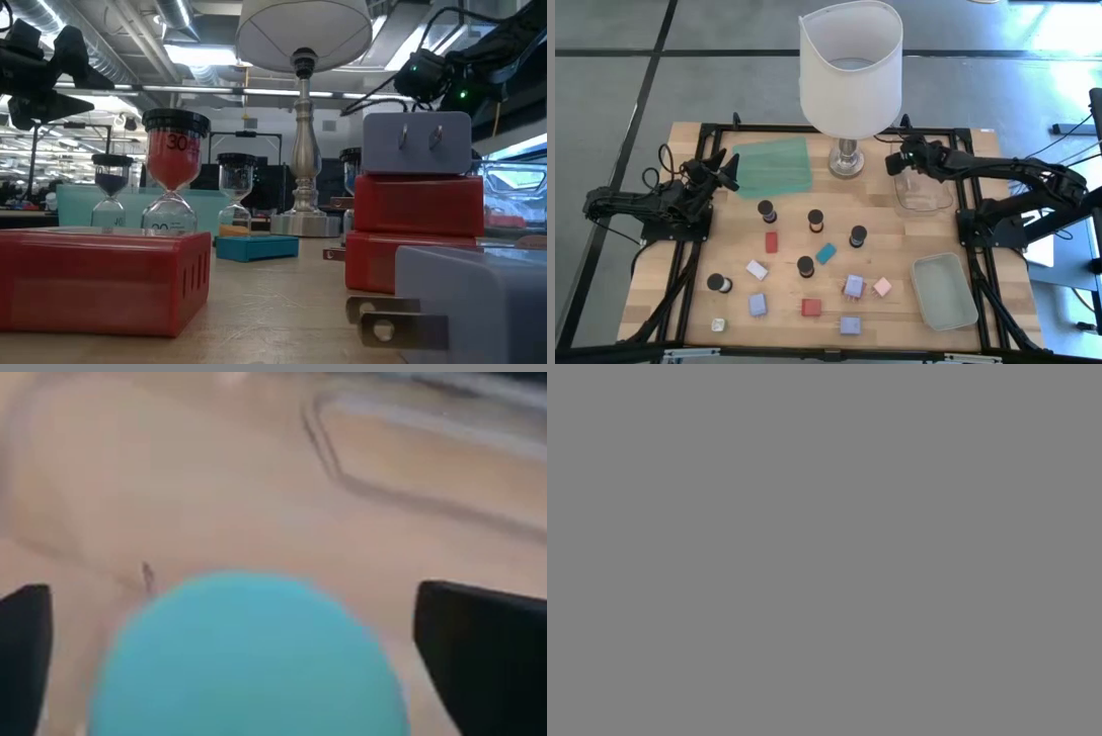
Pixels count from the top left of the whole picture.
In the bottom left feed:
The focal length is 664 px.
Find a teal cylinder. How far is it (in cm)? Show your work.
Position in the image: (248, 721)
Endpoints: (88, 721), (407, 721)
Size in pixels = 407 - 88 = 319 px
Physical size: about 4.4 cm
Distance from the camera = focal length * physical size / size in pixels = 664 * 4.4 / 319 = 9.2 cm
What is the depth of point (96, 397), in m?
0.232
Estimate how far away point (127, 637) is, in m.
0.095
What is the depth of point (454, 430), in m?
0.226
